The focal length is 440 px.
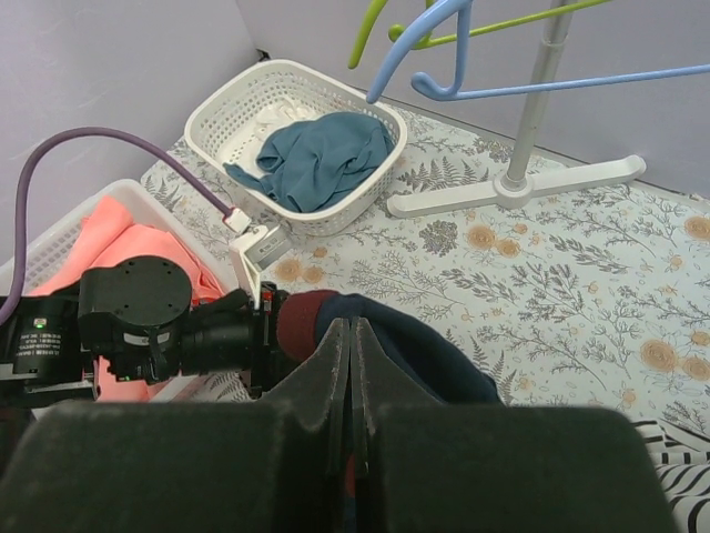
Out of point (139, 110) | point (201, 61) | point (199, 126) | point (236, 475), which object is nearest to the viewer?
point (236, 475)

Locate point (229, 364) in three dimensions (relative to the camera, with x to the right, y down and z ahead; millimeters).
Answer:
(-107, 79, 368)

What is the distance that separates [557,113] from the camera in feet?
2.141

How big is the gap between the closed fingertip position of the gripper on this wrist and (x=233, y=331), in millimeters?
234

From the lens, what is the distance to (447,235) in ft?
2.118

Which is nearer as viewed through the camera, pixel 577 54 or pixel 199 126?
pixel 577 54

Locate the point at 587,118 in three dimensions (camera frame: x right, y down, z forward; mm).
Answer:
(338, -223, 630)

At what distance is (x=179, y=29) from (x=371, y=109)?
40.6cm

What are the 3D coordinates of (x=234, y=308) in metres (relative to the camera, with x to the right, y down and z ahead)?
(-0.102, 0.031, 0.369)

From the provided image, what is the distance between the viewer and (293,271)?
0.658m

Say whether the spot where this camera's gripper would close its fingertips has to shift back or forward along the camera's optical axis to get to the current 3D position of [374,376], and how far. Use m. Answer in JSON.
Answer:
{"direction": "back", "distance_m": 0.058}

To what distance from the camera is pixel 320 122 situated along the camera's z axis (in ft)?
2.317

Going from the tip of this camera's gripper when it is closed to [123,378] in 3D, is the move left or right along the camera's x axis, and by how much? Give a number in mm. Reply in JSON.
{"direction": "left", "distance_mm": 180}

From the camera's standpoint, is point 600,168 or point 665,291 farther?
point 600,168

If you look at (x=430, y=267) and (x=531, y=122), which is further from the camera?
(x=430, y=267)

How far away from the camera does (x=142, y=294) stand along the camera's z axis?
0.293m

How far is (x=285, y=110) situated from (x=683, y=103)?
609 mm

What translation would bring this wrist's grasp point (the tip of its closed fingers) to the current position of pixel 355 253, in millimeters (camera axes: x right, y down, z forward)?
(2, -46, 506)

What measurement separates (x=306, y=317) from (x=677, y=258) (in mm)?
609

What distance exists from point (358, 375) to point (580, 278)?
22.65 inches

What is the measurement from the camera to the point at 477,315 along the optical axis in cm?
58.0

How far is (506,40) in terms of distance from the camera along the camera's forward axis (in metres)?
0.613

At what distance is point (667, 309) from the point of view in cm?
54.5

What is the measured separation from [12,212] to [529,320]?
799mm

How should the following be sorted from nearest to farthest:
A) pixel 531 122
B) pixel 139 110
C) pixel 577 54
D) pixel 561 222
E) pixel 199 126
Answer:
pixel 531 122, pixel 577 54, pixel 561 222, pixel 199 126, pixel 139 110

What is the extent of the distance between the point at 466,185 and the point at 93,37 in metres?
0.627

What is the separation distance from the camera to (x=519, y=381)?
532 mm
